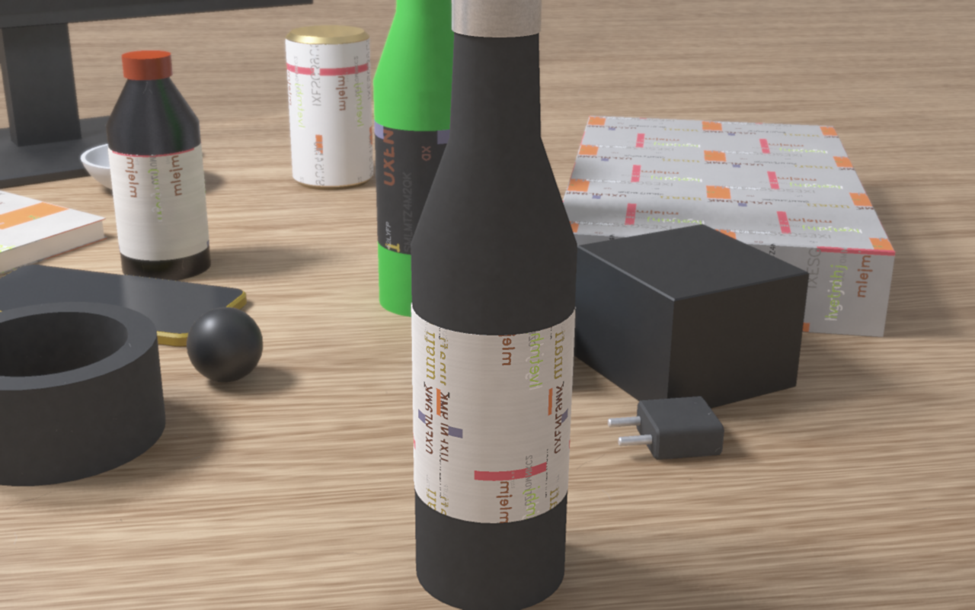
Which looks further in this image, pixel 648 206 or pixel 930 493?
pixel 648 206

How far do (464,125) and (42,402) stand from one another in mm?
245

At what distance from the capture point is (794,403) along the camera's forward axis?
0.624m

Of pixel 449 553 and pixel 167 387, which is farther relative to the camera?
pixel 167 387

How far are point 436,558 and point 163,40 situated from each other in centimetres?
129.9

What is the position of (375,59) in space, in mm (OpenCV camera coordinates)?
(-139, -303, 1488)

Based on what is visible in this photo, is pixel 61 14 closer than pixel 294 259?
No

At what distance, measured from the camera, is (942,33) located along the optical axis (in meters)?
1.715

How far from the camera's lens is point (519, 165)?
1.331 feet

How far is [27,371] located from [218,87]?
2.544 feet

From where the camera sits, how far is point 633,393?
24.65 inches

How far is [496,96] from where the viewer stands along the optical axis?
0.398 m

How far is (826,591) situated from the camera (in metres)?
0.472

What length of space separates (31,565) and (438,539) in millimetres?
168

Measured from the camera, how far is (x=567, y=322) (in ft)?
1.406

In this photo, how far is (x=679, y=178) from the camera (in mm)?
816

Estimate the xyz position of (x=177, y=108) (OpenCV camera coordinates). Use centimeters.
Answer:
(-19.4, -12.3, 75.2)

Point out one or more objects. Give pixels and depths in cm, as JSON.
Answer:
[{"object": "bottle", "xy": [157, 173], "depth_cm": 75.0}, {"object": "charger", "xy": [674, 428], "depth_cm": 56.2}]
